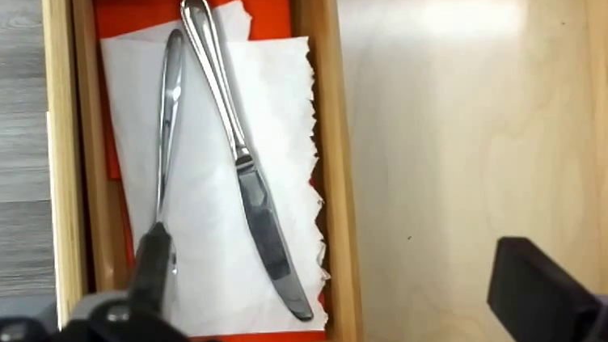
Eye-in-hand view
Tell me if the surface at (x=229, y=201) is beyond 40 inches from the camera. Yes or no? No.
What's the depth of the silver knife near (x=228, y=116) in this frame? 15.3 inches.
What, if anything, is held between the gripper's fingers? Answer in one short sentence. The gripper's fingers are spread apart and hold nothing between them.
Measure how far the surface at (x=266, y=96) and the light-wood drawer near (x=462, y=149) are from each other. 5.9 inches.
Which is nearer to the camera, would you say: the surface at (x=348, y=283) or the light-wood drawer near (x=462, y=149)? The surface at (x=348, y=283).
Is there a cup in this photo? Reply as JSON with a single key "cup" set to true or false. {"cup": false}
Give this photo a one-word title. Cutlery
